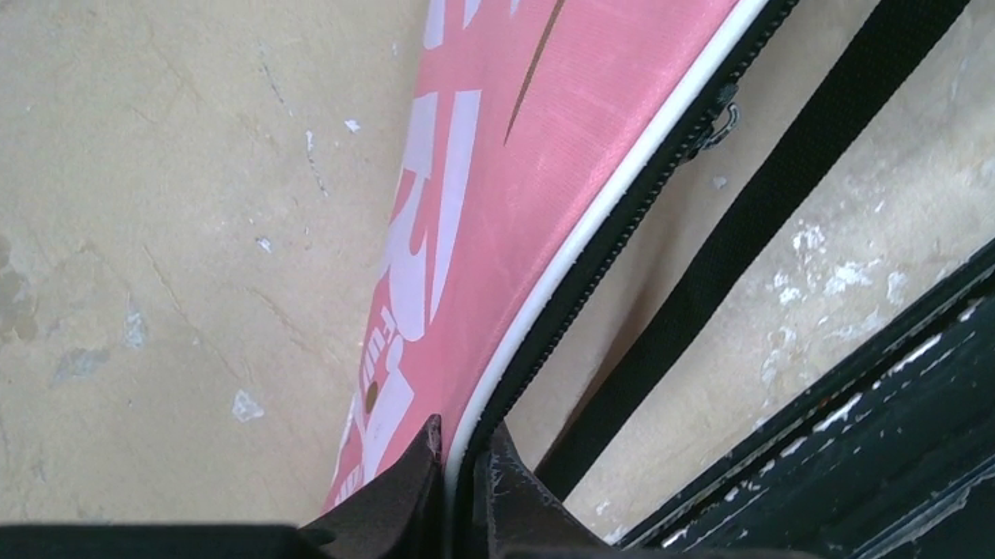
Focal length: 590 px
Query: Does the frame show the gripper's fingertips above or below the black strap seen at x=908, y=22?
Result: Below
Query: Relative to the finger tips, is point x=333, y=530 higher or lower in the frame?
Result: Lower
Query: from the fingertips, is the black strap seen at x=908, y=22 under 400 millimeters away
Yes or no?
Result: Yes
